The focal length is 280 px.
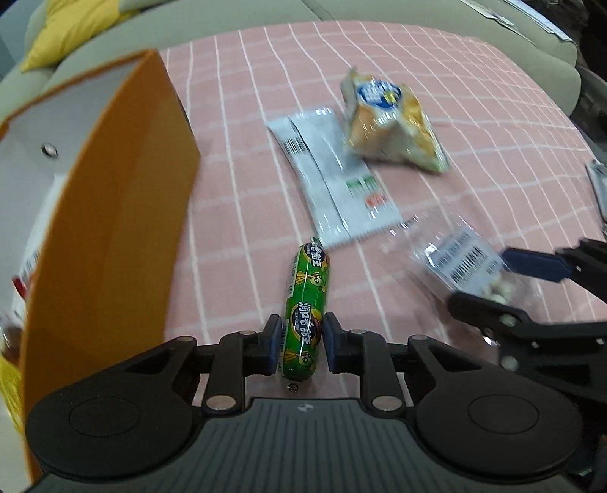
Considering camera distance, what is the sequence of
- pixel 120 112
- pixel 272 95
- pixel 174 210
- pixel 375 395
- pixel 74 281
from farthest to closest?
pixel 272 95 → pixel 174 210 → pixel 120 112 → pixel 74 281 → pixel 375 395

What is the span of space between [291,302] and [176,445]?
0.395 feet

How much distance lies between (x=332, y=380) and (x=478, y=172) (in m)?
0.22

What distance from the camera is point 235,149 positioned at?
0.755 ft

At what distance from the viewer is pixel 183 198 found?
0.651ft

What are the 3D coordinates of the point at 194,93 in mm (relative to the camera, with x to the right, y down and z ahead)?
(-126, -185, 270)

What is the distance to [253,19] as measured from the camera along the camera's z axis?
14.39 inches

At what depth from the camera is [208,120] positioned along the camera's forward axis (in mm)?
248

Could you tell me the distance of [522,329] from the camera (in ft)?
0.31

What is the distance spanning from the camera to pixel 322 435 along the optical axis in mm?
48

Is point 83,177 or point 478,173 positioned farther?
point 478,173

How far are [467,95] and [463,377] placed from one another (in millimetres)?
351

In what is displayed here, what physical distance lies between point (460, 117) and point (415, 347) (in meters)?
0.28

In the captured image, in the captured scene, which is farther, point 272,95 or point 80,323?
point 272,95

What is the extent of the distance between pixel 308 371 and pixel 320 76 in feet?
0.97

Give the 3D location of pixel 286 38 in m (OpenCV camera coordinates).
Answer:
(-0.026, -0.308, 0.318)

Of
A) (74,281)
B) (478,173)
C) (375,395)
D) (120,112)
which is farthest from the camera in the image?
(478,173)

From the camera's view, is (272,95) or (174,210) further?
(272,95)

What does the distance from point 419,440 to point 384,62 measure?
0.38 meters

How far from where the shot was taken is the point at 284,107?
0.25 metres

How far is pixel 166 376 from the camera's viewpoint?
2.70 inches

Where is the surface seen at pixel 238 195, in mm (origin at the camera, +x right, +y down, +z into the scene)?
(-52, -45, 211)

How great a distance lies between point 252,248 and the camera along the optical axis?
7.65 inches
